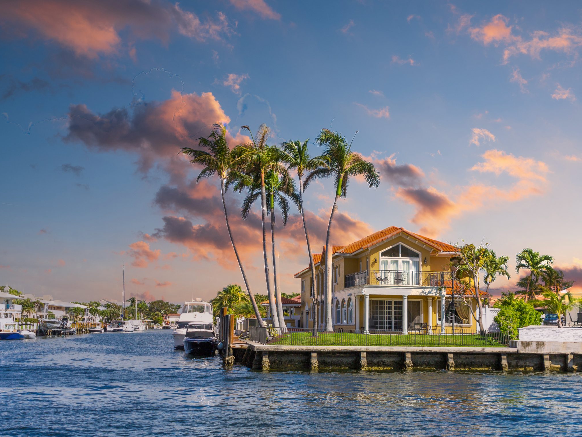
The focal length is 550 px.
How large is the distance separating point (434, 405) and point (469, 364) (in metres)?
12.4

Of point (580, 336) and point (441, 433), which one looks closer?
point (441, 433)

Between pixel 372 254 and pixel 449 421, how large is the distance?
28132 millimetres

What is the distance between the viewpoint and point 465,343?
123 ft

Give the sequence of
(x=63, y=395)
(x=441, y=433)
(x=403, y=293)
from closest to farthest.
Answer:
(x=441, y=433), (x=63, y=395), (x=403, y=293)

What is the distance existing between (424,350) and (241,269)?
76.1 feet

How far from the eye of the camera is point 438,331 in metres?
46.4

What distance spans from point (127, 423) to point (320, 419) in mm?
7100

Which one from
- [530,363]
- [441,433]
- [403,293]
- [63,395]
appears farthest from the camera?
[403,293]

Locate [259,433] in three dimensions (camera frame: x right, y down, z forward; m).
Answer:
(-1.08, 7.27, 18.53)

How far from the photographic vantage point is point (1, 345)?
72.8 meters

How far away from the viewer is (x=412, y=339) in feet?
128

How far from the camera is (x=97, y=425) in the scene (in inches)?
772

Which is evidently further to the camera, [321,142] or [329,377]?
[321,142]

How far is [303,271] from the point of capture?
69.5 m

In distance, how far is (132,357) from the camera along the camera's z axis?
53154mm

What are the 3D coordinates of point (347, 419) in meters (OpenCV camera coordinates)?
(2.12, 7.55, 20.54)

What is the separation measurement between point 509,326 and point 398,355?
943cm

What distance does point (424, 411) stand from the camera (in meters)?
21.8

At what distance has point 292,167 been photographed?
51.6 metres

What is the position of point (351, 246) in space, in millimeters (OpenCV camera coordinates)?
(5791, 2741, 52677)

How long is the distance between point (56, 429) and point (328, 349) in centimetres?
1794

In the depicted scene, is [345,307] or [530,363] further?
[345,307]
